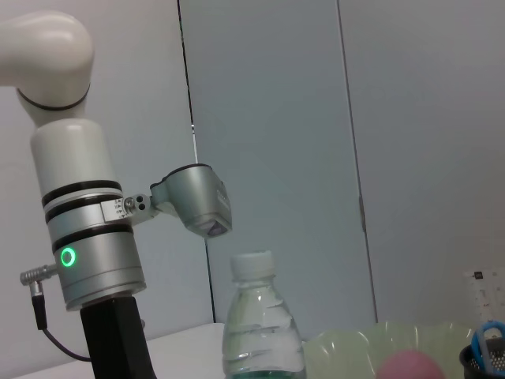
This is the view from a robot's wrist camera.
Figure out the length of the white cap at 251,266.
3.0 cm
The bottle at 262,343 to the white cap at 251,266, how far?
5.2 cm
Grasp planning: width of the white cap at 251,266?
1.9 cm
